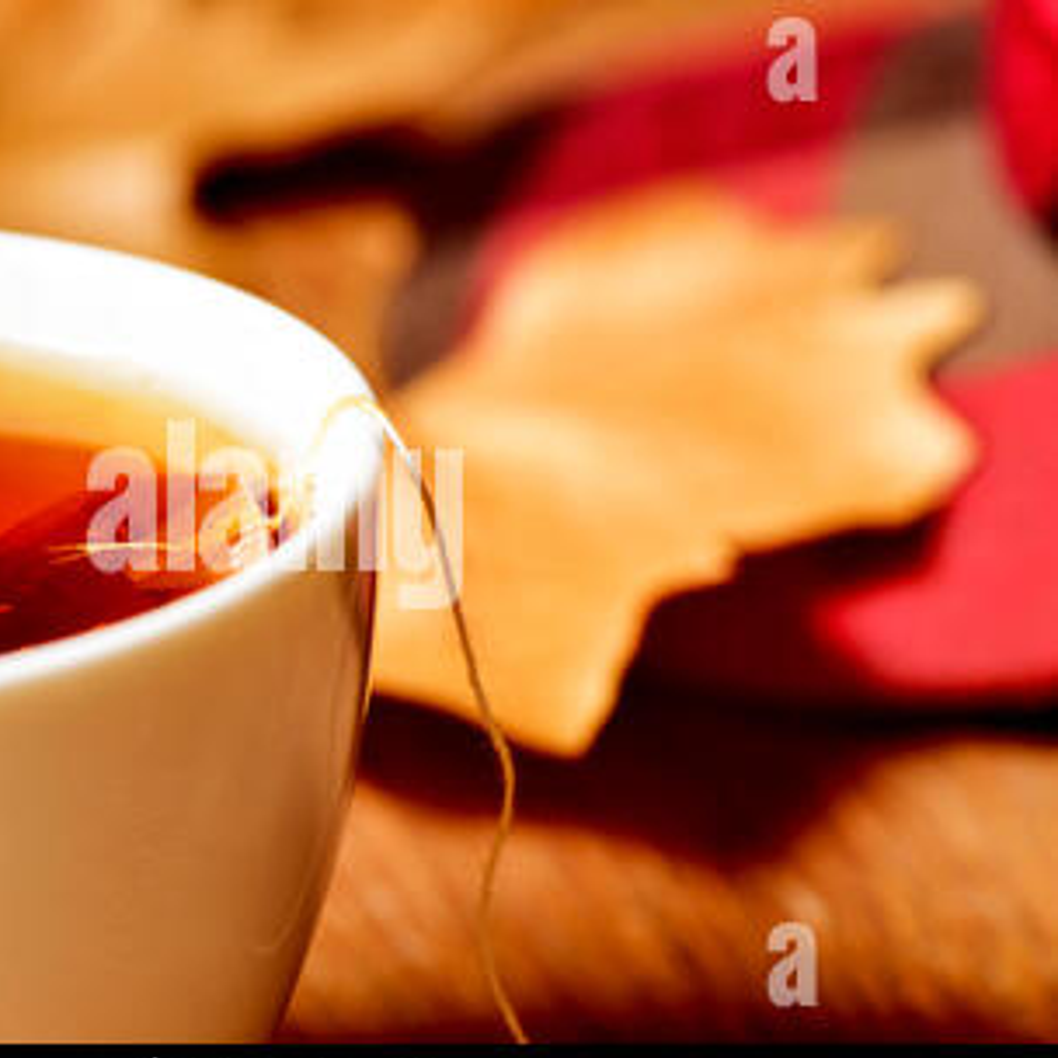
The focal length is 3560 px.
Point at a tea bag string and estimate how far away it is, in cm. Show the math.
Position in the image: (478, 694)
Endpoints: (374, 401), (527, 1042)
Size in pixels = √((527 − 374)² + (1042 − 401)²) = 659 px
Actual size ≈ 5.9 cm
Distance from the camera = focal length × actual size / size in pixels = 3560 × 5.9 / 659 = 31.9 cm
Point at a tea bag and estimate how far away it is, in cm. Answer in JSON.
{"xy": [15, 596], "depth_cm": 29.9}
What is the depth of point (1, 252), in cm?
33.8
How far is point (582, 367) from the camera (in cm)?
45.7
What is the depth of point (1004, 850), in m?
0.368
